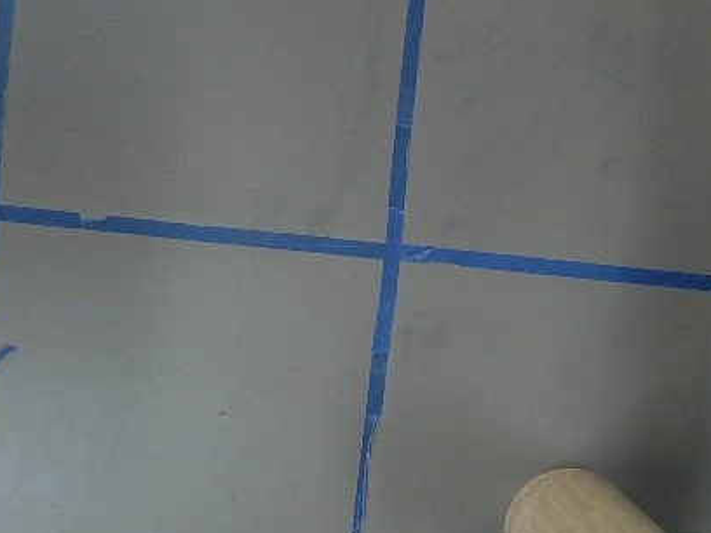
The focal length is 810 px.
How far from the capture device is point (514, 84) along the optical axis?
0.49 m

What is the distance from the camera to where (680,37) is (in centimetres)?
48.9

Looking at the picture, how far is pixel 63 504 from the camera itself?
0.50m

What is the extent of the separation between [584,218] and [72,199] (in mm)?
311

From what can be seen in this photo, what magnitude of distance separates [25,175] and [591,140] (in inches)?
13.47

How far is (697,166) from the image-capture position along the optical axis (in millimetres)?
495

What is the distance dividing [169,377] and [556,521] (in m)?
0.24

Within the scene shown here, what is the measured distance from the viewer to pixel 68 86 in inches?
18.99

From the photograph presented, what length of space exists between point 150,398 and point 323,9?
0.26 metres

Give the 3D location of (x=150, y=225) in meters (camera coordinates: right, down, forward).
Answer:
(-0.124, -0.025, 0.490)

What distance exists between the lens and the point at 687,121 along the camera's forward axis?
49.3cm

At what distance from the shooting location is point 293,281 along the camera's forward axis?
0.49 meters

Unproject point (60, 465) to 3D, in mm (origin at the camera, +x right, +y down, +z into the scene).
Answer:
(-183, 123, 499)

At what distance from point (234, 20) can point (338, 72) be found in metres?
0.07

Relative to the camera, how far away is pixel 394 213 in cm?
49.3

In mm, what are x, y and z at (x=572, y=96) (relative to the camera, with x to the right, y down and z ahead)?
(131, -102, 490)

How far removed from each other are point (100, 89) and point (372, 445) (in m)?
0.27

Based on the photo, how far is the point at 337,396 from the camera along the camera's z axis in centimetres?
50.0
